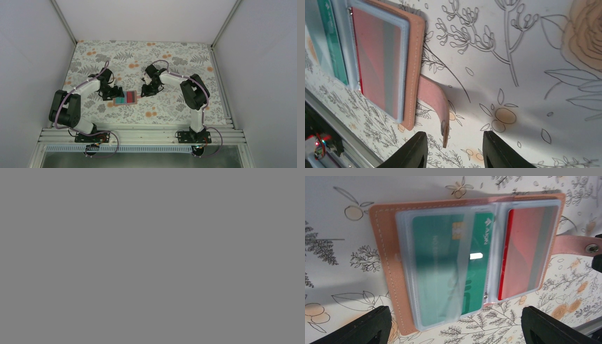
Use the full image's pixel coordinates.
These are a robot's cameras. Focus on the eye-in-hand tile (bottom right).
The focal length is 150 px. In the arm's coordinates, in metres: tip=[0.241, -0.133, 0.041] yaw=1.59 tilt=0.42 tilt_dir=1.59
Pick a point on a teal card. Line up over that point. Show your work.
Teal card: pixel (445, 263)
Spot straight below the gripper: (445, 295)
Offset right in the image ≈ 0.000 m
Offset up in the image ≈ 0.026 m
Image right, in the arm's axes = (cos(yaw), sin(yaw)) = (cos(1.59), sin(1.59)) = (-0.019, 1.000)
Image up, in the arm's axes = (-sin(yaw), cos(yaw)) = (-1.000, -0.019)
Move = offset right · image right + offset up · image up = 0.000 · (-0.019, 1.000) + 0.026 · (-1.000, -0.019) = (-0.026, 0.000) m
New position = tip + move = (0.241, -0.133) + (-0.026, 0.000) = (0.215, -0.133) m
Distance to move = √((-0.026)² + 0.000²) = 0.026 m
Lined up before moving (within 0.02 m)? 0.026 ≥ 0.02, so no
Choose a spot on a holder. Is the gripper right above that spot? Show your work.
Holder: pixel (384, 263)
Spot straight below the gripper: (445, 295)
Offset right in the image ≈ -0.036 m
Offset up in the image ≈ 0.030 m
Image right, in the arm's axes = (cos(yaw), sin(yaw)) = (cos(1.59), sin(1.59)) = (-0.019, 1.000)
Image up, in the arm's axes = (-sin(yaw), cos(yaw)) = (-1.000, -0.019)
Move = offset right · image right + offset up · image up = -0.036 · (-0.019, 1.000) + 0.030 · (-1.000, -0.019) = (-0.029, -0.037) m
New position = tip + move = (0.241, -0.133) + (-0.029, -0.037) = (0.212, -0.170) m
Distance to move = √((-0.029)² + (-0.037)²) = 0.047 m
Lined up (within 0.02 m)? 0.047 ≥ 0.02, so no
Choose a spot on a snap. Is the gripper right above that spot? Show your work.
Snap: pixel (592, 248)
Spot straight below the gripper: (445, 295)
Offset right in the image ≈ 0.155 m
Offset up in the image ≈ 0.014 m
Image right, in the arm's axes = (cos(yaw), sin(yaw)) = (cos(1.59), sin(1.59)) = (-0.019, 1.000)
Image up, in the arm's axes = (-sin(yaw), cos(yaw)) = (-1.000, -0.019)
Move = offset right · image right + offset up · image up = 0.155 · (-0.019, 1.000) + 0.014 · (-1.000, -0.019) = (-0.017, 0.155) m
New position = tip + move = (0.241, -0.133) + (-0.017, 0.155) = (0.224, 0.022) m
Distance to move = √((-0.017)² + 0.155²) = 0.156 m
Lined up (within 0.02 m)? 0.156 ≥ 0.02, so no
